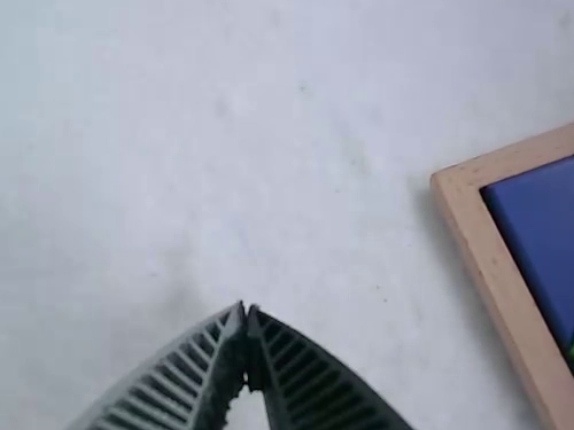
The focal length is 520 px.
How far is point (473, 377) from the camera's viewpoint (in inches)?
5.56

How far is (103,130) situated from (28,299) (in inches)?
2.32

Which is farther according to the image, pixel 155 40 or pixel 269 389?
pixel 155 40

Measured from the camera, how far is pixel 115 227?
0.16m

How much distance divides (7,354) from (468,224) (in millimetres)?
141

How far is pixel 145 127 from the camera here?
16.8 centimetres

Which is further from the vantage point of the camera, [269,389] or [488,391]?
[488,391]

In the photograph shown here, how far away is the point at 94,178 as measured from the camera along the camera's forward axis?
0.544ft

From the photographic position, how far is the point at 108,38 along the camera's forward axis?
0.18 meters

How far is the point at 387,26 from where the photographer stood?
0.17 m

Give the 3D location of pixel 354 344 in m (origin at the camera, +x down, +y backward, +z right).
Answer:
(0.036, -0.146, 0.019)

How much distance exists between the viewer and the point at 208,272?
15.6 cm

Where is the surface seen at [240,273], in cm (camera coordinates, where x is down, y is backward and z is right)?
(1.7, -15.5, -1.4)

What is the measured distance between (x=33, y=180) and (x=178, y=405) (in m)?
0.11

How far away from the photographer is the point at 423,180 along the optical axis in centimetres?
15.5

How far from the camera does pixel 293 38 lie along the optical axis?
0.17 metres

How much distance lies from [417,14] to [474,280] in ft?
0.28

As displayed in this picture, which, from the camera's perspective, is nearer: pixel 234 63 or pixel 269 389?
pixel 269 389

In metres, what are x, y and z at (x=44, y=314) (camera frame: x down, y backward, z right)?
(0.031, -0.158, -0.075)
